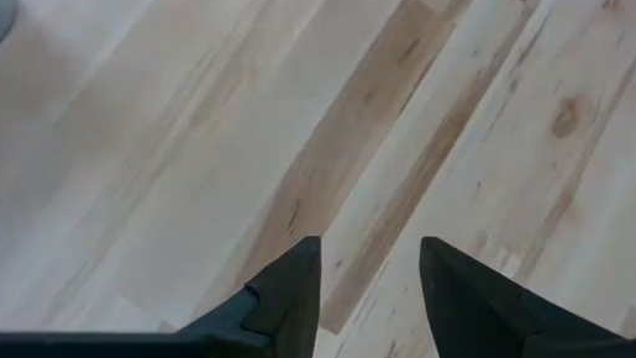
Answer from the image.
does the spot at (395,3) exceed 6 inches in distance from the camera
Yes
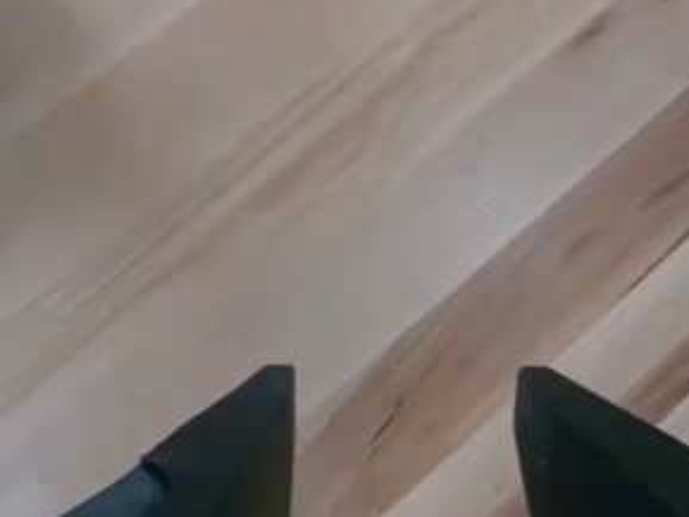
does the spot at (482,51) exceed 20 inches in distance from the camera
No
